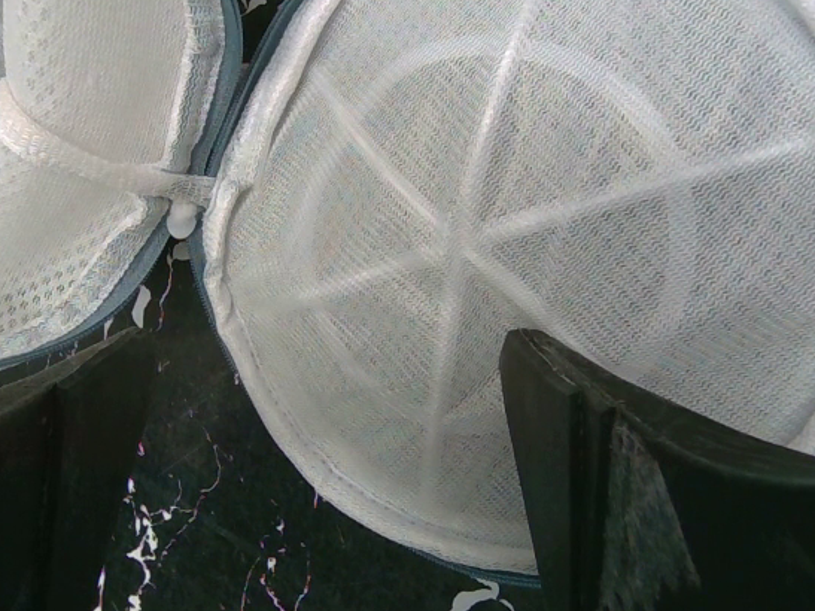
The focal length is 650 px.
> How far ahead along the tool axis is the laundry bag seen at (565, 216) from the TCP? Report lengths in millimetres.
15 millimeters.
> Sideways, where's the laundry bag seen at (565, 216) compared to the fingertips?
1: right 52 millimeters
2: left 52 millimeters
1
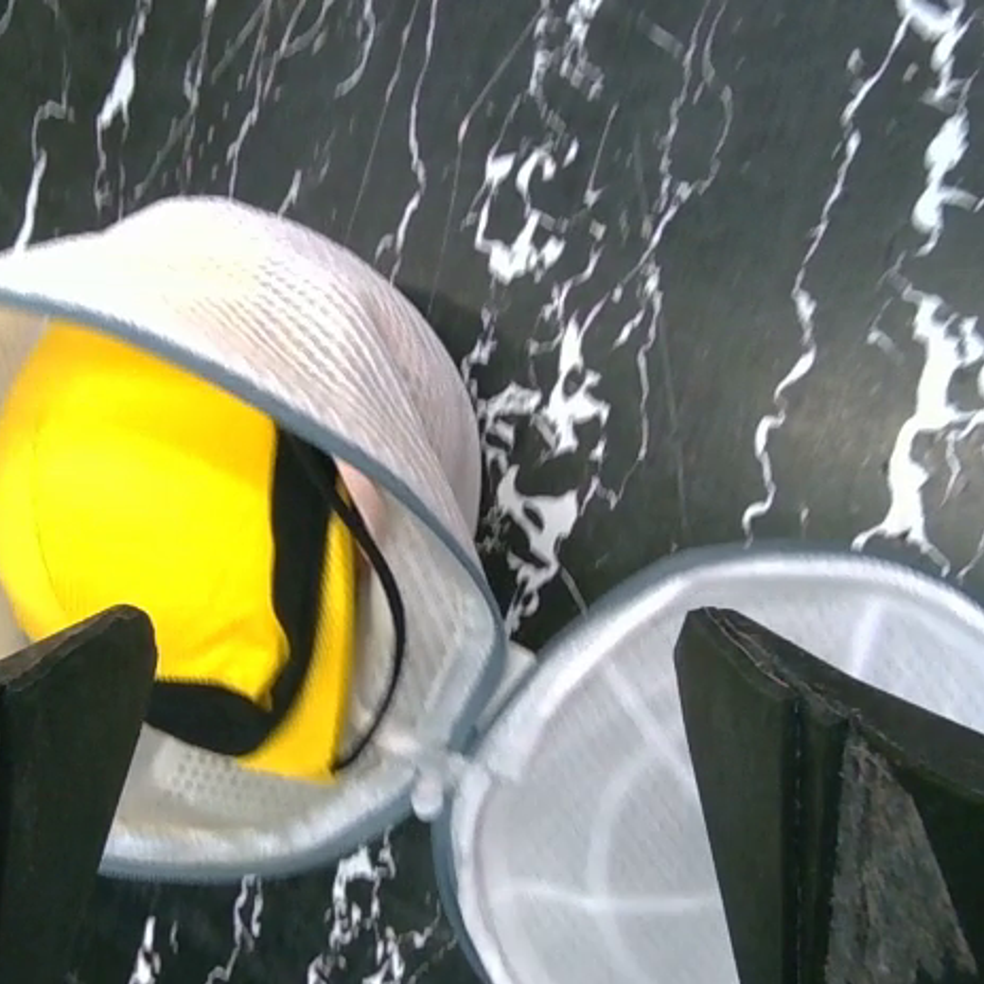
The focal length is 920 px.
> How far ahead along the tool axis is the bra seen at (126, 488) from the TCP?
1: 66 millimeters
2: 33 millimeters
1
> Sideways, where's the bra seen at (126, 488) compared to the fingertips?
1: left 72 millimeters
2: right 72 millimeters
1
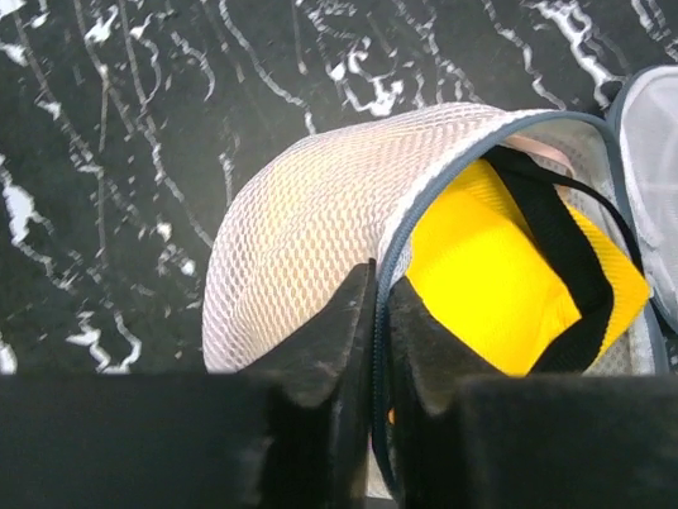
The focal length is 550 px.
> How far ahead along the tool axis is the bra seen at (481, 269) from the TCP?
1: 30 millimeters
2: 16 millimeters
1
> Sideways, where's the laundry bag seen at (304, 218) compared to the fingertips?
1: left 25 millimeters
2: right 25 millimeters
1
